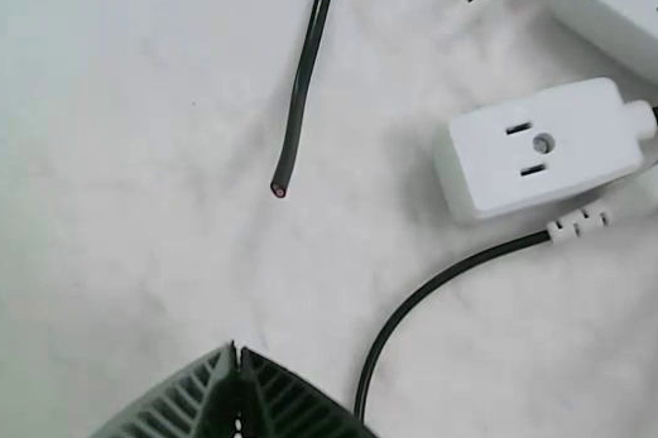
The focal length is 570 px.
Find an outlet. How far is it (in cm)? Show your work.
Pixel: (510, 157)
Edges: (532, 96), (561, 198)
Span in the image = √((561 − 532)² + (198 − 96)²) = 106 px
True span ≈ 2.9 cm
Depth = focal length × true span ÷ span in the image = 570 × 2.9 ÷ 106 = 15.6 cm
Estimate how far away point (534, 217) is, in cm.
16.9
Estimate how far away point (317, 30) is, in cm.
18.3
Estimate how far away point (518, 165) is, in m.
0.15
